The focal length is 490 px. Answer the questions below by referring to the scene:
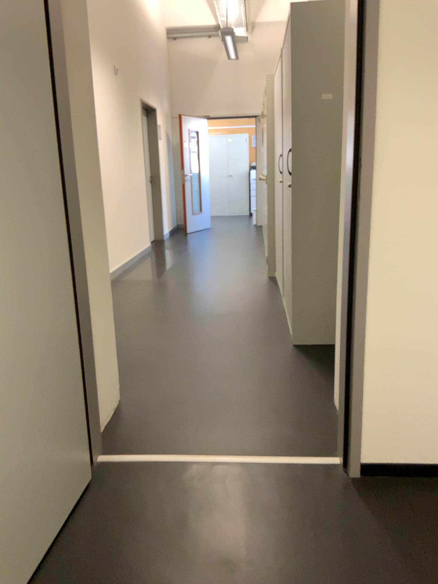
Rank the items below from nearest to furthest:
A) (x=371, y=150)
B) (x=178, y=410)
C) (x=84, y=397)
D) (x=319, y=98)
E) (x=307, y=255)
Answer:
(x=371, y=150)
(x=84, y=397)
(x=178, y=410)
(x=319, y=98)
(x=307, y=255)

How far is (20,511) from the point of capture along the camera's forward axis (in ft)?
4.07

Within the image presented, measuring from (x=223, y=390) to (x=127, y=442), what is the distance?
0.61 meters

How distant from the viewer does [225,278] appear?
480cm

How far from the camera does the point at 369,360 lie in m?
1.60

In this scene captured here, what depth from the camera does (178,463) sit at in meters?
1.79

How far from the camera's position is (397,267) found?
152 centimetres

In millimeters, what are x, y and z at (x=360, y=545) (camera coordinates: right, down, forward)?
(400, 729, 1376)

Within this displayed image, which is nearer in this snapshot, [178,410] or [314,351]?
[178,410]

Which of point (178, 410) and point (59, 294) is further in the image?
point (178, 410)

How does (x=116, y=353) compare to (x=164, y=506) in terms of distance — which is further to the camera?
(x=116, y=353)

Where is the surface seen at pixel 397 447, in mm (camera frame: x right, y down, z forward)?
(610, 551, 1672)

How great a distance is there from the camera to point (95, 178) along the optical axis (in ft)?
6.52

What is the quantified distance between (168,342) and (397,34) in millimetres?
2197

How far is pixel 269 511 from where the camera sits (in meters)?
1.53

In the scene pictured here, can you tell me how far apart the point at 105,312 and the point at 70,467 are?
2.39ft

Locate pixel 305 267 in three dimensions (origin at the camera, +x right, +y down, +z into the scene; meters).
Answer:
(0.51, -0.11, 2.87)

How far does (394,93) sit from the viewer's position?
4.63 feet

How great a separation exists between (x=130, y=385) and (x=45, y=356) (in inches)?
45.3

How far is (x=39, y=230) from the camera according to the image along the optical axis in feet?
4.37

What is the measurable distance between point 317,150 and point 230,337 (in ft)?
4.14

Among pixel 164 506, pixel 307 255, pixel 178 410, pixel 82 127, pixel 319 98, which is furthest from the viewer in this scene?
pixel 307 255

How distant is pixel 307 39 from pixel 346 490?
222cm
